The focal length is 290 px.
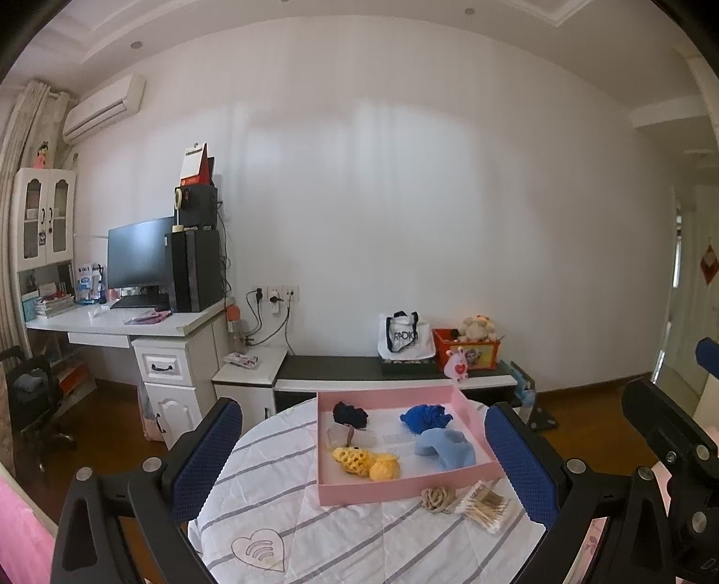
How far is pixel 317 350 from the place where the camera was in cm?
202.1

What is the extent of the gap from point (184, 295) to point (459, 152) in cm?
198.4

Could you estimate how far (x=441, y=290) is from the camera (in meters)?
1.965

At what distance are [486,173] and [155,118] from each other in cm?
261.2

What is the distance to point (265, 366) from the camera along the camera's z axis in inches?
65.87

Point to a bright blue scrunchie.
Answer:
(425, 416)

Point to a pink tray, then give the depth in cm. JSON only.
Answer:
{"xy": [399, 486], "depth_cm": 36.1}

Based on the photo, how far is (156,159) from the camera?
1768mm

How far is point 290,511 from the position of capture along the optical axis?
1.061 feet

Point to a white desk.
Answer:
(127,322)

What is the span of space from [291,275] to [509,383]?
1.549 metres

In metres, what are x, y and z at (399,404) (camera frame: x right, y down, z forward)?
(0.092, 0.258, 0.647)

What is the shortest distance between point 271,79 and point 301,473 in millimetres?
2297

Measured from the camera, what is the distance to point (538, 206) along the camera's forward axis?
184.3 cm

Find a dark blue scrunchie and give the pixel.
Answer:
[350,413]

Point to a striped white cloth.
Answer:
(324, 535)

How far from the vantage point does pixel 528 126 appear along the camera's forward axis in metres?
1.722

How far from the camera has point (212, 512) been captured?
30.0 centimetres

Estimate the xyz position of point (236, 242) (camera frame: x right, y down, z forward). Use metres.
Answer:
(-0.843, -0.351, 1.903)

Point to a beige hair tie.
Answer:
(438, 497)
